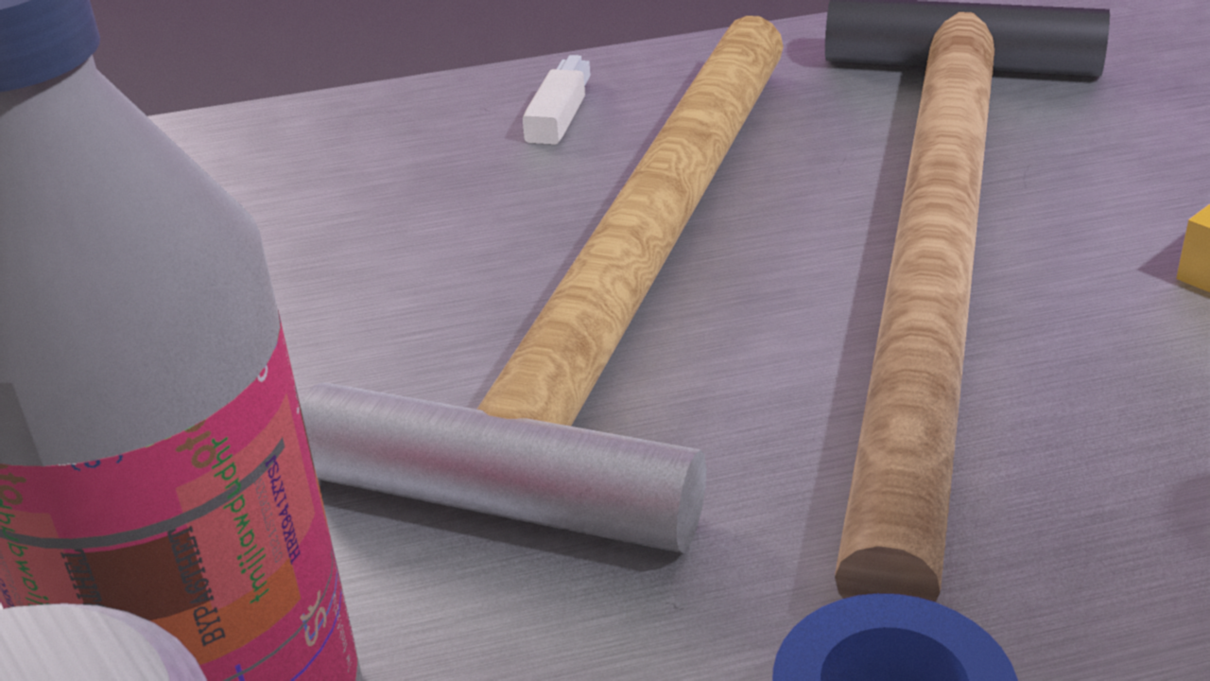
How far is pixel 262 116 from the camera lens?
1.961 ft

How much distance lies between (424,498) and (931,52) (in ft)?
0.97

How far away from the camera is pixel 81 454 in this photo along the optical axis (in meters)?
0.25

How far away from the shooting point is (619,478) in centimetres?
36.6

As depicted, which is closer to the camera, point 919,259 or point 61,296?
point 61,296

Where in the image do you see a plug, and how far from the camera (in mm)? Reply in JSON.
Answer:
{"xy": [556, 101], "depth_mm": 566}

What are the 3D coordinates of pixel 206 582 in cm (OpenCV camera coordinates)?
(-7.5, 4.5, 27.2)

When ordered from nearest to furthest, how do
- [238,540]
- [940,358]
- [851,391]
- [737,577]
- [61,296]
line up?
[61,296] → [238,540] → [737,577] → [940,358] → [851,391]

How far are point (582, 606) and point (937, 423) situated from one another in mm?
104

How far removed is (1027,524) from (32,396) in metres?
0.25

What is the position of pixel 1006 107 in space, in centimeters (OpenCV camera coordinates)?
(15.7, -9.1, 56.7)

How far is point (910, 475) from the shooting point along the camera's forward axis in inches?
14.10

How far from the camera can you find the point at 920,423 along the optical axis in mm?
374

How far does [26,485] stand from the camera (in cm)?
25.1

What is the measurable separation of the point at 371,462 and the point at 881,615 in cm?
14.1

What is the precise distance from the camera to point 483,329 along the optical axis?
46.4 cm

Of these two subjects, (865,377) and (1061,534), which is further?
(865,377)

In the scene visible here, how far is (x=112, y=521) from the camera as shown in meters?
0.26
